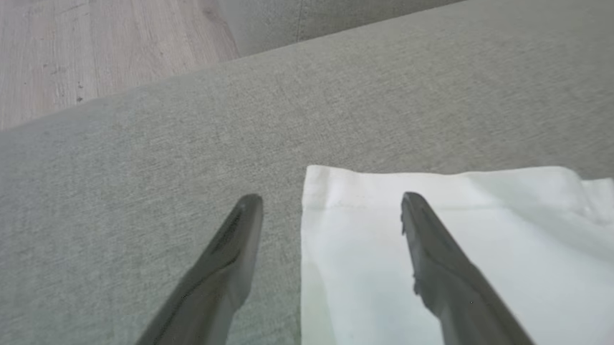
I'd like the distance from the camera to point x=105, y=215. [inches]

Maybe 5.8 inches.

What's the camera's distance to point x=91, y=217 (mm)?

Point x=91, y=217 sits about 148 millimetres away.

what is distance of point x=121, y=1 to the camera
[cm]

79.3 centimetres from the camera.

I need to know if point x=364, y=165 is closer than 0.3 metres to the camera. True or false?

true

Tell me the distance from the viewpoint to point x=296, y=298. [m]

About 0.123 metres from the camera.

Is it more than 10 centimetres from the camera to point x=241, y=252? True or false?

false

